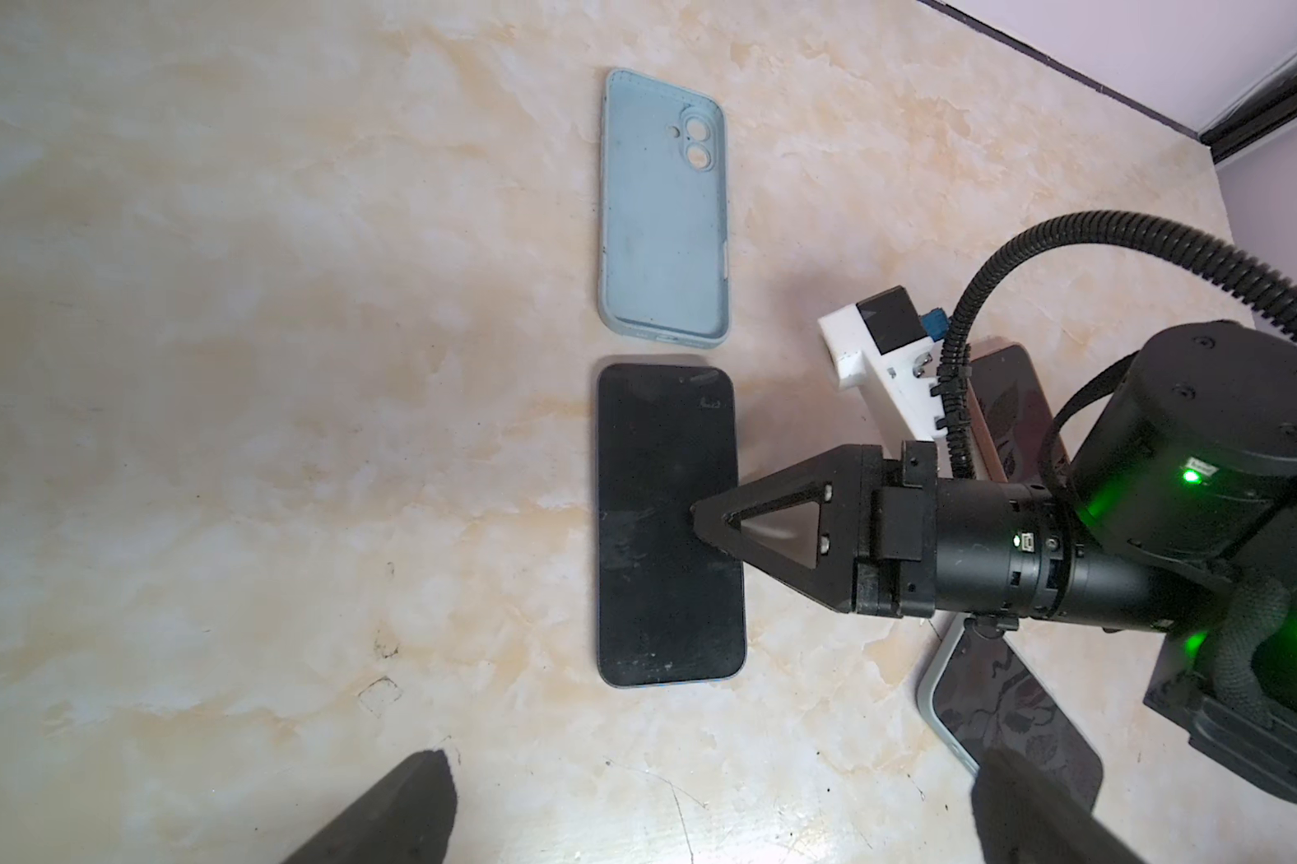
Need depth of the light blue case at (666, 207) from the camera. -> 31.8 centimetres from the camera.
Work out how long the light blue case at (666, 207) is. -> close to 15.6 centimetres
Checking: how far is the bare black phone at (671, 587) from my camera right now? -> Roughly 26.9 centimetres.
